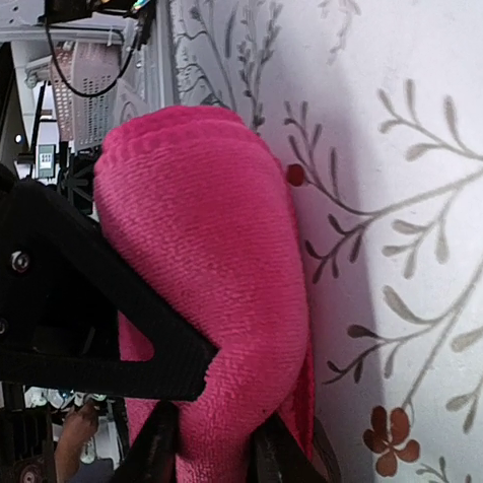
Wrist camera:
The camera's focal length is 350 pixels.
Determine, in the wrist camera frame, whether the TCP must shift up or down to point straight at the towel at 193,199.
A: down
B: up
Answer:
B
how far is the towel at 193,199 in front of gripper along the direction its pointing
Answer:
11 mm
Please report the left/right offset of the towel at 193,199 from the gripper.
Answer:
Left: 5 mm
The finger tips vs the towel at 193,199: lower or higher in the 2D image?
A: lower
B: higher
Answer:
A
